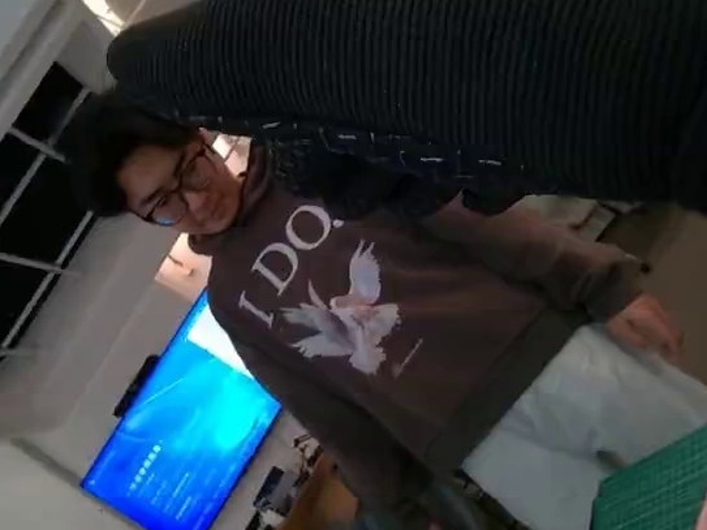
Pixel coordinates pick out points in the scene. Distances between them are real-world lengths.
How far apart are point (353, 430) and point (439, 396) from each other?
143 mm

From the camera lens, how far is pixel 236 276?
70.7 centimetres

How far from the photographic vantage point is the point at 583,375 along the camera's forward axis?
0.632m

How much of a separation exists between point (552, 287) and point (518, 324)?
0.198 feet

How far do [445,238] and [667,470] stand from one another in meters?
0.331

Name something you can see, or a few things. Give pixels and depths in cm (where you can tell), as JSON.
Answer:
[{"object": "person", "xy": [366, 335], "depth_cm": 65.7}, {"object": "glove", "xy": [483, 74]}]

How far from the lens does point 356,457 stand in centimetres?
71.4

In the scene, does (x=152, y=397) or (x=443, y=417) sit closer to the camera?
(x=443, y=417)

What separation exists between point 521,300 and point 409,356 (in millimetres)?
152

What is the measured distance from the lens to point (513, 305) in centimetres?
63.2

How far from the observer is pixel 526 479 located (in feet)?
2.184

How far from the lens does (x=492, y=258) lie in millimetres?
639

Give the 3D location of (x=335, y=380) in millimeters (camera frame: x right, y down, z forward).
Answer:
(-24, 152, 687)

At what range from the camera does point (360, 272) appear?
25.86 inches

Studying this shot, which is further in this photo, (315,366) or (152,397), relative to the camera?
(152,397)

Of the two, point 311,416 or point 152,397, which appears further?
point 152,397

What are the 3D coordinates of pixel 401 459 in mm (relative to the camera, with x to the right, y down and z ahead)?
(66, 266, 715)

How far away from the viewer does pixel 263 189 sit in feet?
2.250
